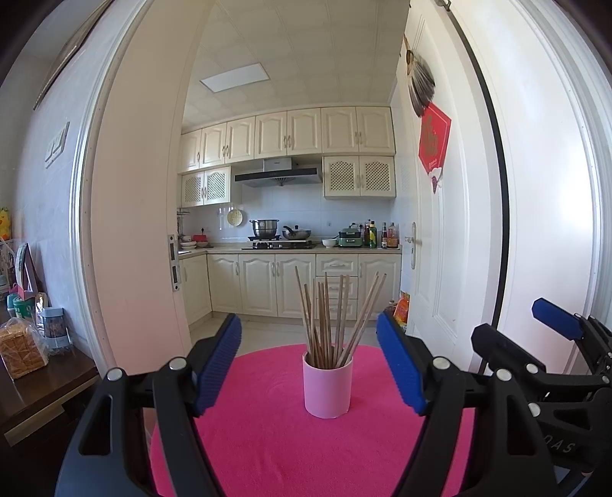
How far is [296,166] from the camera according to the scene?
99.91 inches

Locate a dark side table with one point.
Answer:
(38, 386)

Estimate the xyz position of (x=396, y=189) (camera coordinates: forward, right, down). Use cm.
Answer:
(230.5, 92.8, -71.4)

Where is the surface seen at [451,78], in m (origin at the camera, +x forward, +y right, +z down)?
(0.461, 0.438, -0.542)

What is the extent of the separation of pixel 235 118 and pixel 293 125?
2.451 feet

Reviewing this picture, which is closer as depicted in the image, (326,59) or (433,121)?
(433,121)

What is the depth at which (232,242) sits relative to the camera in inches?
116.01

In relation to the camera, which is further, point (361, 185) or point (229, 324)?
point (361, 185)

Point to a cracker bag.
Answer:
[21,352]

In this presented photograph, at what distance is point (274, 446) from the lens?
265 mm

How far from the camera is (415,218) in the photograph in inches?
45.71

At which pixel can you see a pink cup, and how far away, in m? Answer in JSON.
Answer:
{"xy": [327, 386], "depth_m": 0.323}

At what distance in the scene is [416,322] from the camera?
110.9cm

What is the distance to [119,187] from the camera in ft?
1.108

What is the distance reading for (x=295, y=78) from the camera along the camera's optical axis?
5.471ft

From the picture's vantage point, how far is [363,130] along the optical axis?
217.6 centimetres

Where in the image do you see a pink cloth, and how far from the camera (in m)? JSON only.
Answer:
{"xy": [268, 440], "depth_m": 0.278}

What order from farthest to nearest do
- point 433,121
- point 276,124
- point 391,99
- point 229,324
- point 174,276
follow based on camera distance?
point 276,124, point 391,99, point 433,121, point 174,276, point 229,324

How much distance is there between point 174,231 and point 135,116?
310 mm

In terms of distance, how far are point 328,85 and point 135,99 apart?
6.627ft

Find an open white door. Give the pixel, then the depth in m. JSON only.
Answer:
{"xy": [440, 229], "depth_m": 0.797}

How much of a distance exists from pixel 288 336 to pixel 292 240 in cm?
98.7
